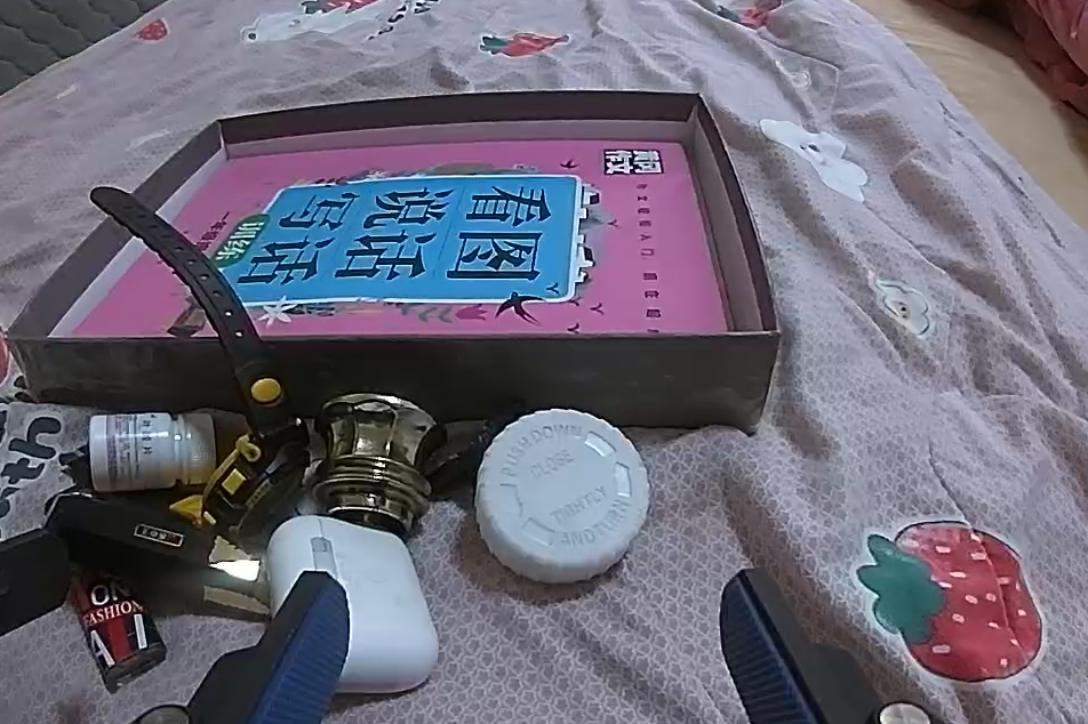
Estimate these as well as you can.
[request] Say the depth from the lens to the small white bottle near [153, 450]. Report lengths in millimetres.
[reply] 219 mm
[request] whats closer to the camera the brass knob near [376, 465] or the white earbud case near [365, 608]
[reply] The white earbud case
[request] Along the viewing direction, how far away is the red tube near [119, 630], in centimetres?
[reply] 18.0 cm
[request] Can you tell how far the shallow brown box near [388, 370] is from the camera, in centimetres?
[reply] 22.3 cm
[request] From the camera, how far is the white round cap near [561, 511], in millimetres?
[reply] 194 mm
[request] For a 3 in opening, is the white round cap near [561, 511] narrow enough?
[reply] Yes
